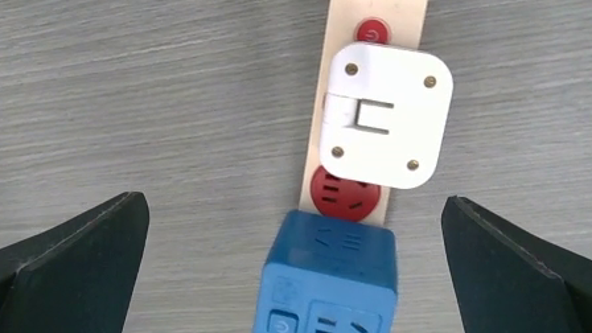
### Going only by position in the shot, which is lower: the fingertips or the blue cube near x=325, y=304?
The blue cube near x=325, y=304

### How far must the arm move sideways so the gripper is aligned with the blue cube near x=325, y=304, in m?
Right 0.013 m

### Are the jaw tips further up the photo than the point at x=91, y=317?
Yes

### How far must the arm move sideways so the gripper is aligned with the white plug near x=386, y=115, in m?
Right 0.042 m

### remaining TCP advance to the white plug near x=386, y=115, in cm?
About 8.2 cm

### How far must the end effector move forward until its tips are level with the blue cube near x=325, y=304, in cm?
About 0.8 cm

